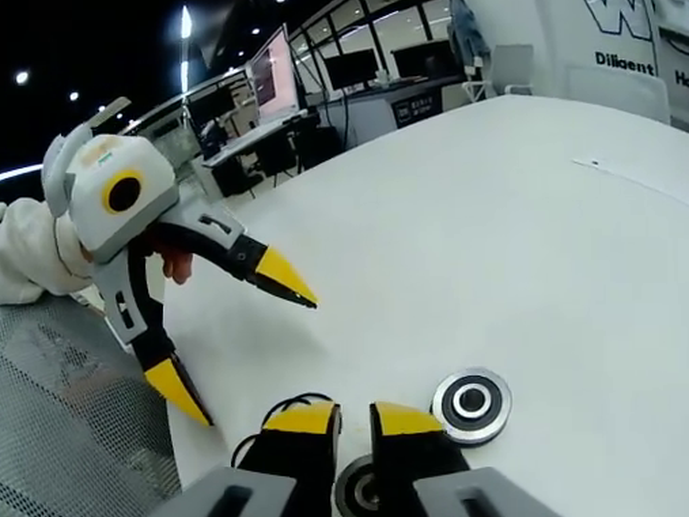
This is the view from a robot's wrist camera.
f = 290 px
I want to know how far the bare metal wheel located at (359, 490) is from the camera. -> 9.9 centimeters, roughly.
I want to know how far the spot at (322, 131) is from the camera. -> 245.0 centimeters, roughly.
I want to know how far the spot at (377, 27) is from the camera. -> 311.9 centimeters, roughly.
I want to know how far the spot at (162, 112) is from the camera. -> 418.4 centimeters, roughly.
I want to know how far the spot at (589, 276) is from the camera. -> 16.3 centimeters, roughly.
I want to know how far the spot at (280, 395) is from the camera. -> 18.0 centimeters, roughly.
